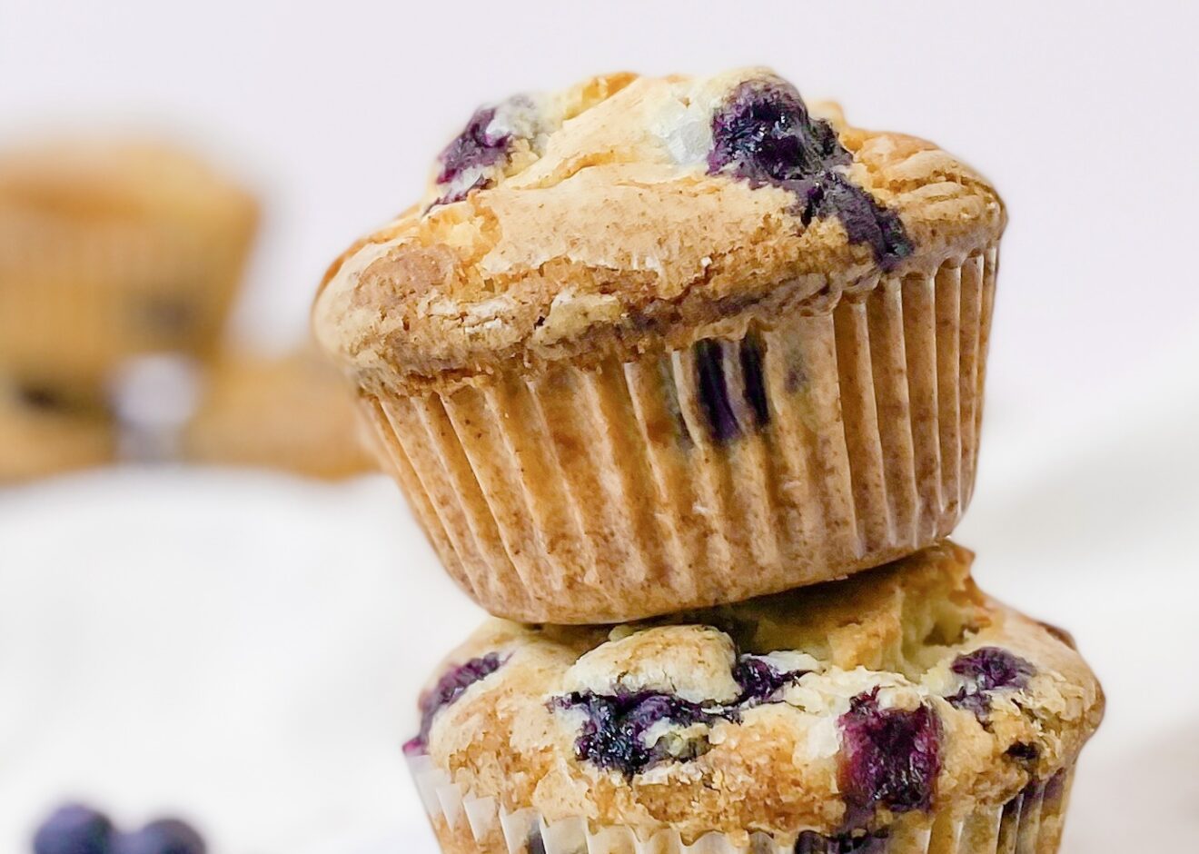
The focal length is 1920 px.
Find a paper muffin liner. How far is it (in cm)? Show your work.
Location: (707, 456)
Edge pixels: (423, 523), (980, 393)
Span in pixels = √((980 − 423)² + (523 − 393)²) = 572 px
True span ≈ 6.1 cm
Distance = focal length × true span ÷ span in pixels = 1920 × 6.1 ÷ 572 = 20.5 cm
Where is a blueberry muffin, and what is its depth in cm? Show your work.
Location: (674, 347)
Edge pixels: (352, 375), (990, 313)
Span in pixels = √((990 − 352)² + (375 − 313)²) = 641 px
True span ≈ 6.8 cm
Distance = focal length × true span ÷ span in pixels = 1920 × 6.8 ÷ 641 = 20.4 cm
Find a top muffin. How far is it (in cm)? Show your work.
Location: (637, 227)
Edge pixels: (321, 299), (963, 164)
Span in pixels = √((963 − 321)² + (299 − 164)²) = 656 px
True span ≈ 6.8 cm
Distance = focal length × true span ÷ span in pixels = 1920 × 6.8 ÷ 656 = 19.9 cm
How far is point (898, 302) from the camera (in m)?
0.20
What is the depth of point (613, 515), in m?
0.21
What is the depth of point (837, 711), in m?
0.20
